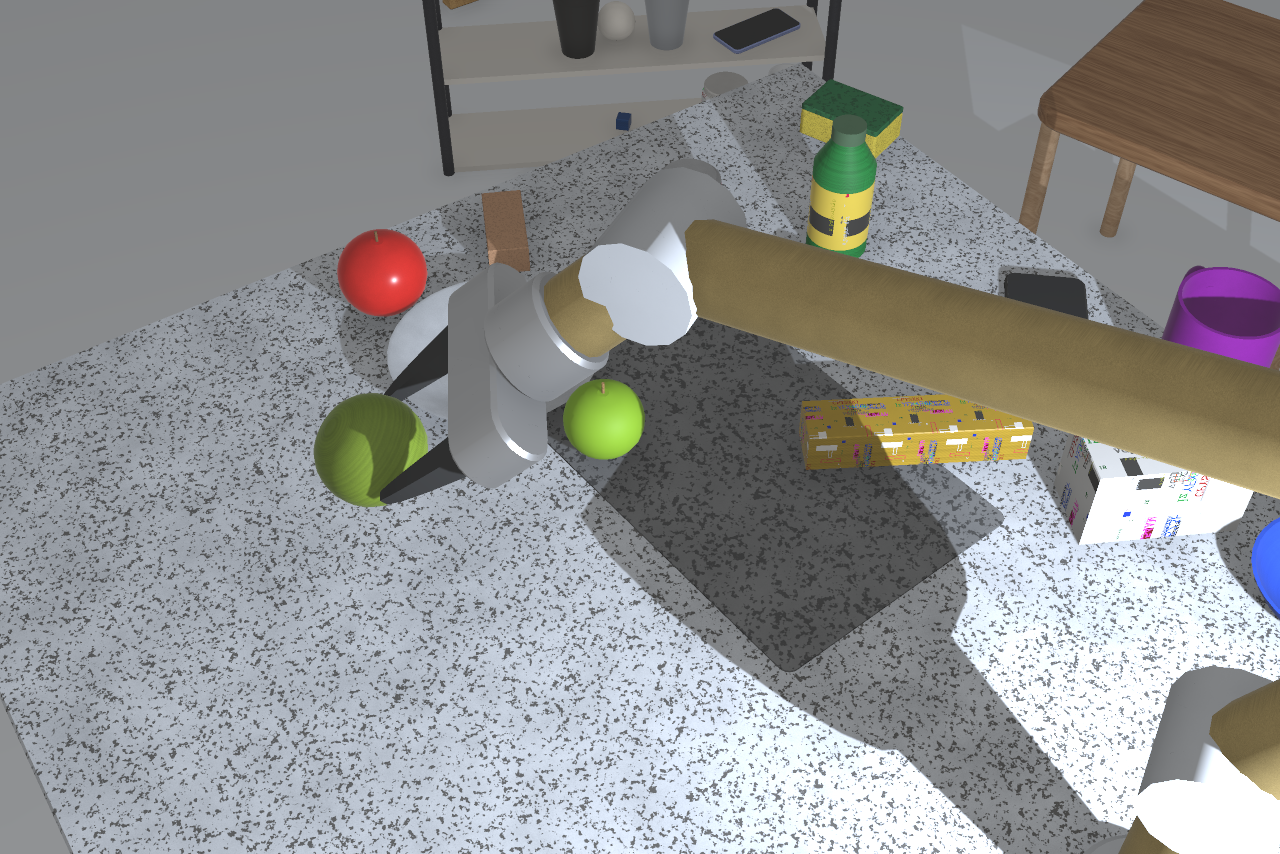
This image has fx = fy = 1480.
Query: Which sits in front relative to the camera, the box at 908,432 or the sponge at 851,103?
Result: the box
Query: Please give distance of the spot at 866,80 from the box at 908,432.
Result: 1.84 meters
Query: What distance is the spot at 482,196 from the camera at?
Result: 1.38 meters
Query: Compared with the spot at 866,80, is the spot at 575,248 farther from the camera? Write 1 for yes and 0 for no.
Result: 0
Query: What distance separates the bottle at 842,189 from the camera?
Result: 1.30 meters
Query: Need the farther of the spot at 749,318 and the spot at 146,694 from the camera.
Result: the spot at 146,694
